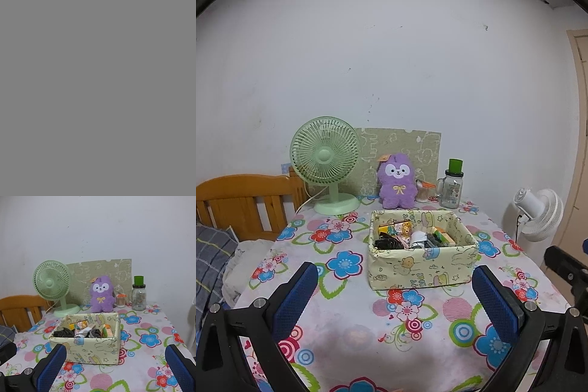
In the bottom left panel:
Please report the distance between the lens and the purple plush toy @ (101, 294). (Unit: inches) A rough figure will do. 27 in
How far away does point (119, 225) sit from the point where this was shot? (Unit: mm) 667 mm
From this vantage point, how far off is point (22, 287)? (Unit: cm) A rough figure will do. 88 cm
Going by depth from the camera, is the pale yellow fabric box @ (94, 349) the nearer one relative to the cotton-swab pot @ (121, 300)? Yes
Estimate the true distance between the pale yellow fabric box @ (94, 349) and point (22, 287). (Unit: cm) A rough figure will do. 88 cm
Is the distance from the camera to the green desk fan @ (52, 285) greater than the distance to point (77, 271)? No
